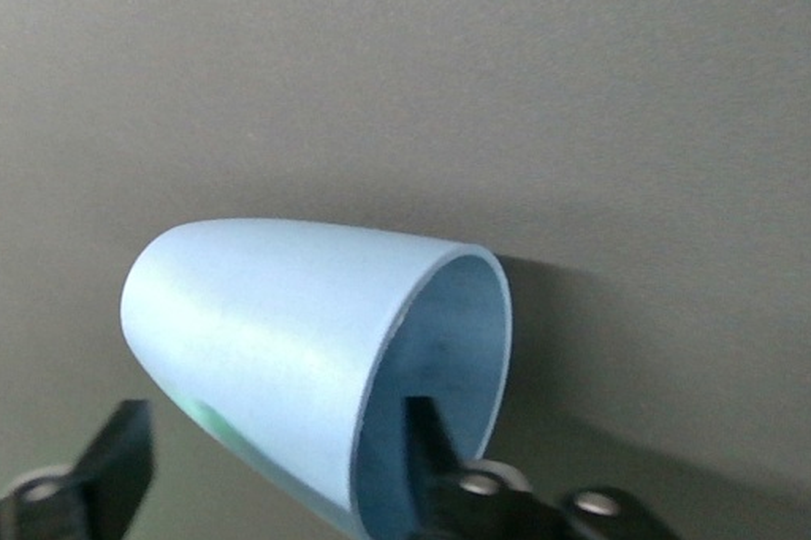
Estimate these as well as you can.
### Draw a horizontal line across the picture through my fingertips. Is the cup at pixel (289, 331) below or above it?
above

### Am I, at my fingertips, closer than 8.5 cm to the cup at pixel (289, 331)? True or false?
true

